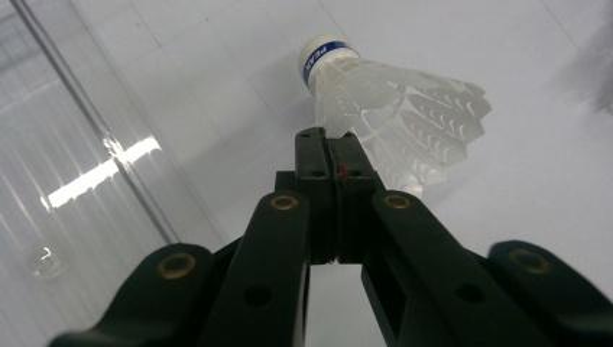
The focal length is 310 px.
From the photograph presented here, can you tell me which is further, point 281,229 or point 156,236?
point 156,236

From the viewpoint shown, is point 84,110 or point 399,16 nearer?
point 84,110

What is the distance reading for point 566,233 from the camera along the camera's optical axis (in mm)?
183

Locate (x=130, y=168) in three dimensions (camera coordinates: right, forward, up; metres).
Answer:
(-0.093, 0.165, 0.003)

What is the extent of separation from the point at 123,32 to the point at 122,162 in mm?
74

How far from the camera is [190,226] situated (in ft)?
0.542

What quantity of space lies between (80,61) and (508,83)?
247mm

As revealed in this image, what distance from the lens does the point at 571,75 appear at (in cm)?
19.4

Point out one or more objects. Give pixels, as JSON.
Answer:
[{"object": "held shuttlecock", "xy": [391, 109]}]

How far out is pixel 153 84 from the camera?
0.565ft

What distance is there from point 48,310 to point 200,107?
12.7cm

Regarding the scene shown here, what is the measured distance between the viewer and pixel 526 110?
0.189m

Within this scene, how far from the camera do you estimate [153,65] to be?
0.568 ft

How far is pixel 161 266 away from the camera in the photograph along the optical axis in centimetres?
6.0

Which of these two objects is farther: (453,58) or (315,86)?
(453,58)

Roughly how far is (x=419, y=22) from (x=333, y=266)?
0.502ft

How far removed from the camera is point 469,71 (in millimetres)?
188

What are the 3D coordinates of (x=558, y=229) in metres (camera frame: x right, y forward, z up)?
(0.148, 0.183, -0.032)
